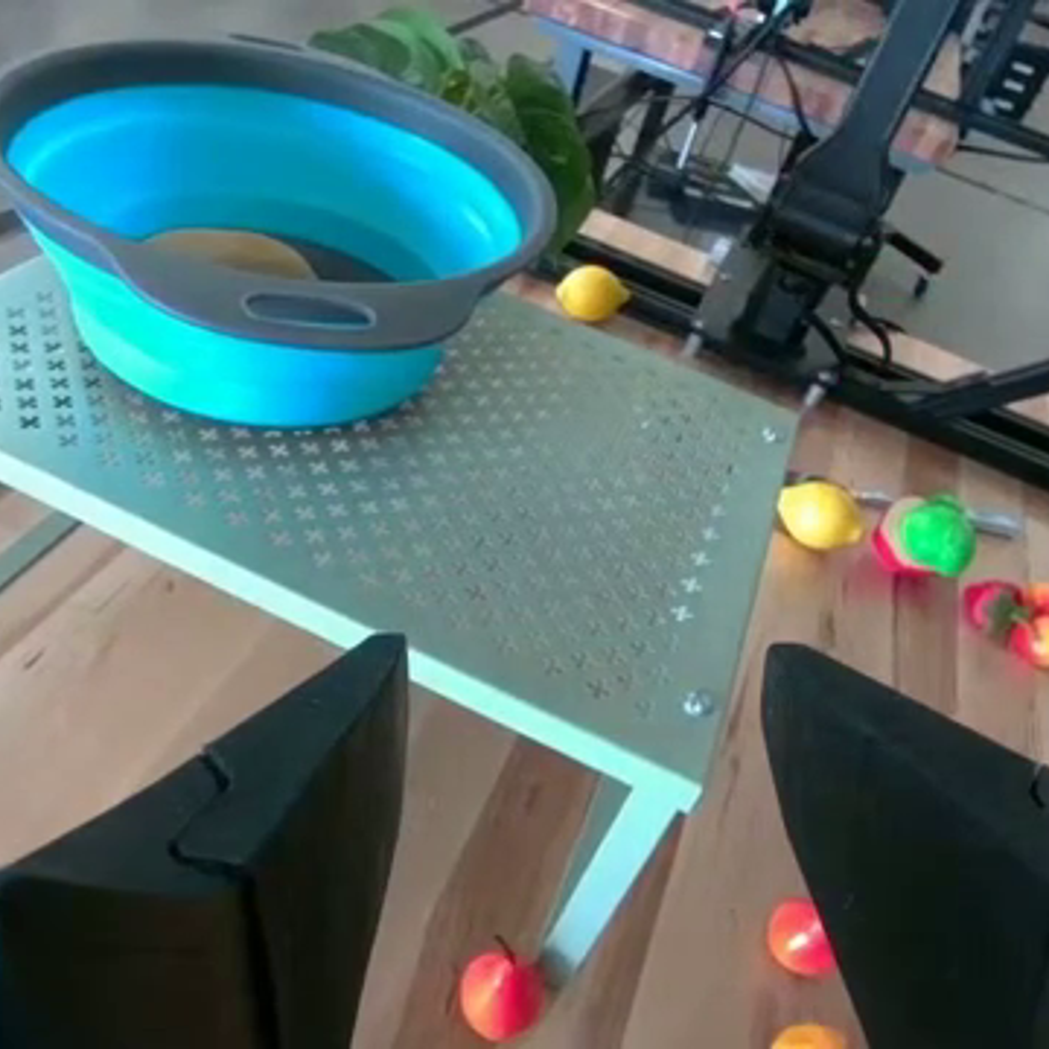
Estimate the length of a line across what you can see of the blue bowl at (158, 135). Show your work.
Physical span ~ 16.5 cm
Edge pixels: (33, 233), (549, 233)
Span in the image = 549 - 33 = 516 px
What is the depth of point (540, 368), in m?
0.416
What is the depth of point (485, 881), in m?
0.399
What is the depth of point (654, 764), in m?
0.274
